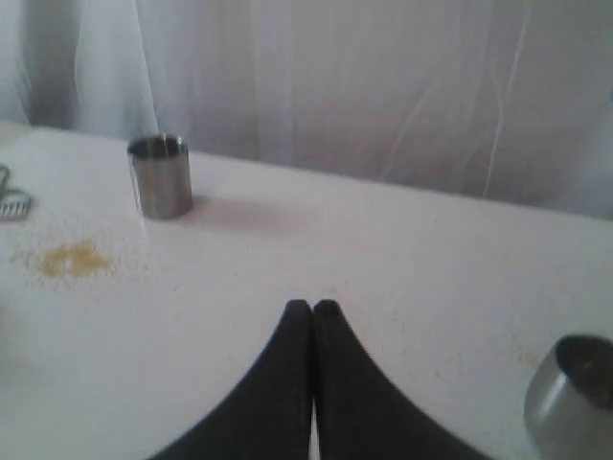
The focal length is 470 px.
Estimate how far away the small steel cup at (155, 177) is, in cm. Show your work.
Physical size ~ 6.7 cm
Endpoints: (132, 181), (188, 173)
Apparent size = sqrt((188 - 132)**2 + (181 - 173)**2) = 57 px
Depth = focal length * physical size / apparent size = 470 * 6.7 / 57 = 55.2 cm
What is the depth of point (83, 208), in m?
0.63
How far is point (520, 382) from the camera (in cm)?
41.7
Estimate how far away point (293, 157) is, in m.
0.80
